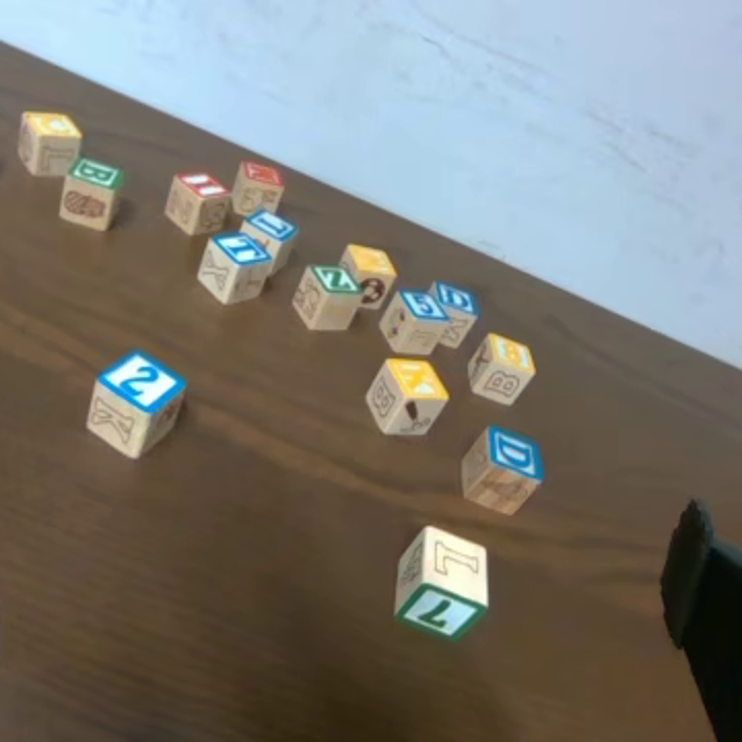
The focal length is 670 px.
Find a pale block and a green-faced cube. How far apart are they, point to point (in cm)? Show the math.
Pale block: at (137, 402), depth ≈ 28.2 cm
Green-faced cube: at (442, 563), depth ≈ 27.8 cm
Gap in the image plane ≈ 14.4 cm
Depth gap = 28.2 − 27.8 = 0.4 cm
Total distance = √(gap in the image plane² + depth gap²) = √(14.4² + 0.4²) = 14.4 cm
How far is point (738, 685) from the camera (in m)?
0.082
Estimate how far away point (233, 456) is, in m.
0.321
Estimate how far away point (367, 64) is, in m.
0.546
